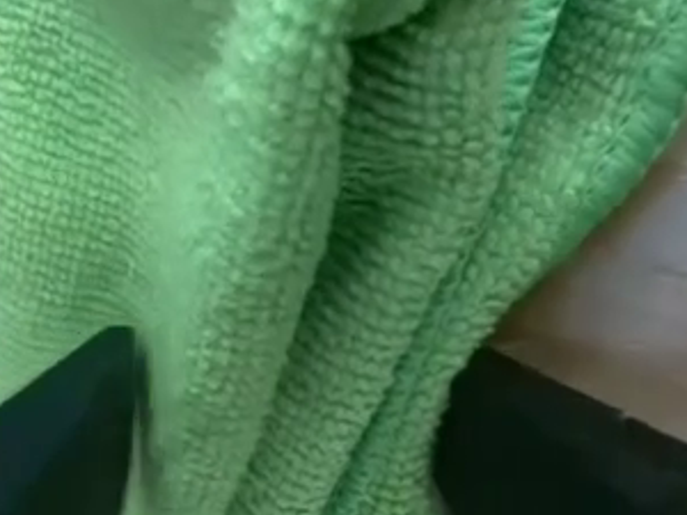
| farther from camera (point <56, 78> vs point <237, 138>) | point <56, 78> |
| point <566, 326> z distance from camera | 10.5 cm |
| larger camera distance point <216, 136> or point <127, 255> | point <127, 255> |
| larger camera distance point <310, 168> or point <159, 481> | point <159, 481> |
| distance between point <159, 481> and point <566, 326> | 5.8 cm |
